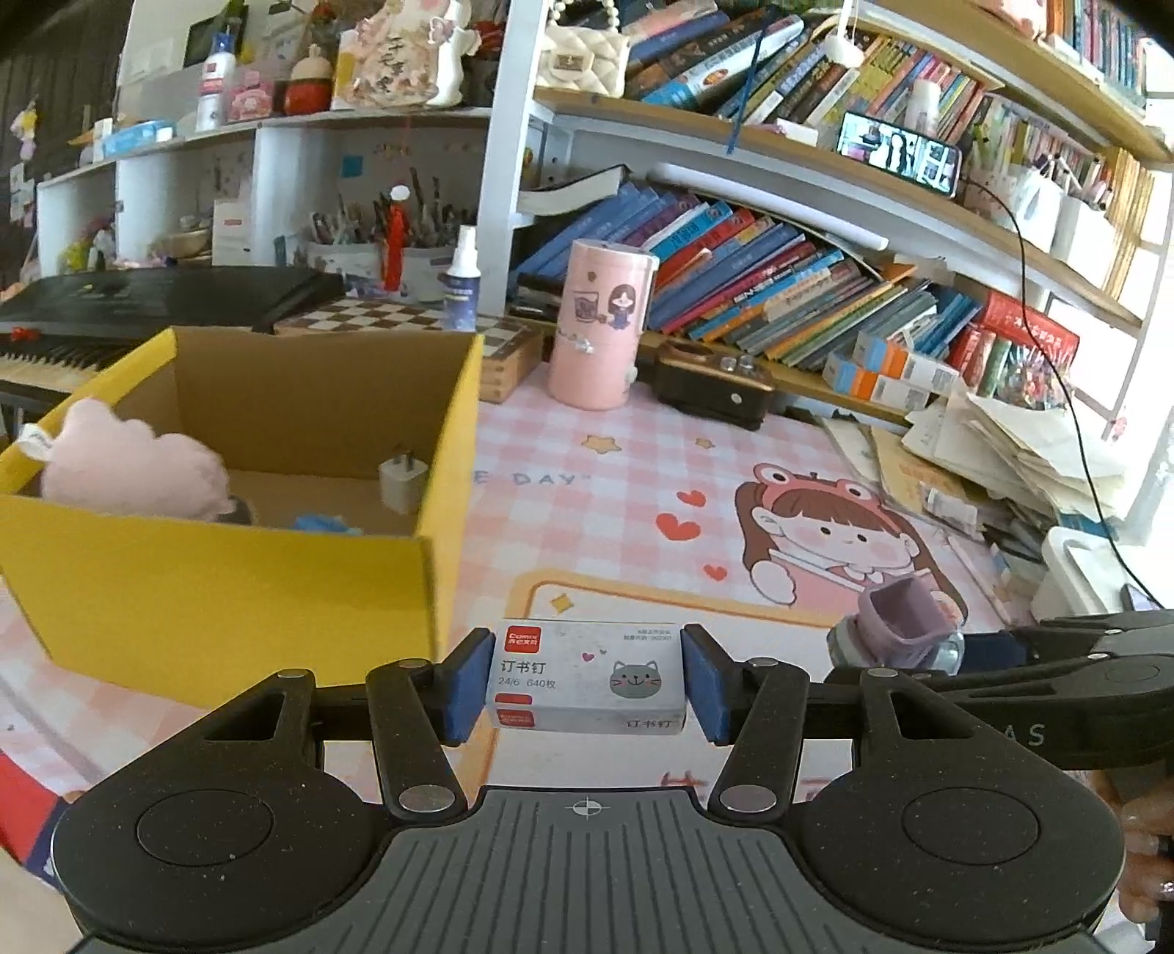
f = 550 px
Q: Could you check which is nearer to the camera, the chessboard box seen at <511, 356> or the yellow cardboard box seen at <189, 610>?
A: The yellow cardboard box is closer to the camera.
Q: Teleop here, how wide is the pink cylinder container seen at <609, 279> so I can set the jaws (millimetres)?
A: About 80 mm across.
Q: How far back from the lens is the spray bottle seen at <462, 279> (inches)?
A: 19.0 in from the camera.
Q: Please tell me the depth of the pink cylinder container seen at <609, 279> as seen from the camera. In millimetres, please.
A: Somewhere near 477 mm.
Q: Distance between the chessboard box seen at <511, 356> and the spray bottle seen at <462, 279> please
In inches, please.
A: Roughly 3.6 in.
